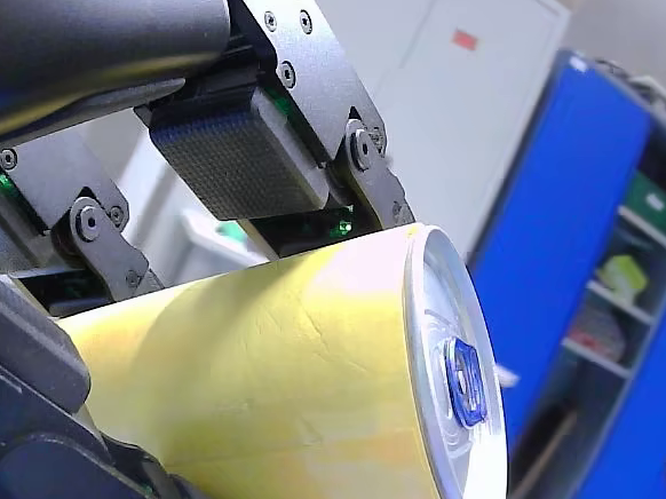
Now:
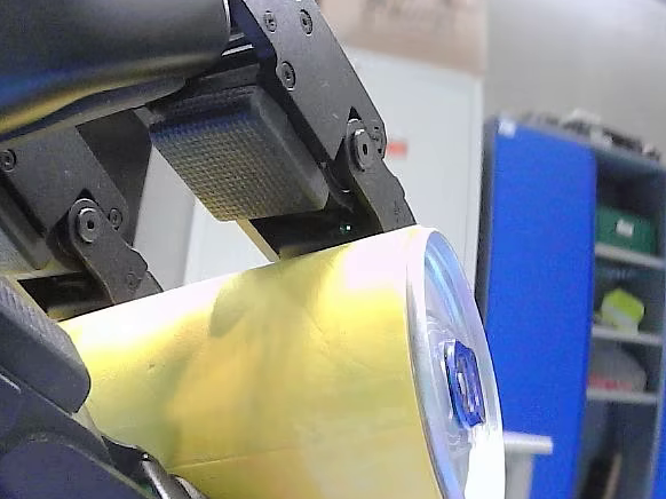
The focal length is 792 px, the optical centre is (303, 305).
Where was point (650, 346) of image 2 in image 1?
[639, 322]
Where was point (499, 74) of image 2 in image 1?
[588, 15]
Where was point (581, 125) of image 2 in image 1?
[649, 91]
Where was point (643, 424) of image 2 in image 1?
[607, 391]
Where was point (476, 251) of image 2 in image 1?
[508, 165]
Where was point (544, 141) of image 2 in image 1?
[608, 92]
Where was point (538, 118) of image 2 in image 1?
[610, 68]
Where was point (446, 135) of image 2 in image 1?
[518, 50]
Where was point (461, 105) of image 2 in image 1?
[542, 29]
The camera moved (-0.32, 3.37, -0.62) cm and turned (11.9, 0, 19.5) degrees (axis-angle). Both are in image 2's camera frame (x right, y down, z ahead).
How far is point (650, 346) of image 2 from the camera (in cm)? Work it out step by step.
In image 1: (639, 322)
Lens distortion: too large to triangulate
Depth ~ 295.9 cm
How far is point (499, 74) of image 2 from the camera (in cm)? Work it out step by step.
In image 1: (588, 15)
Lens distortion: too large to triangulate
Depth ~ 295.7 cm
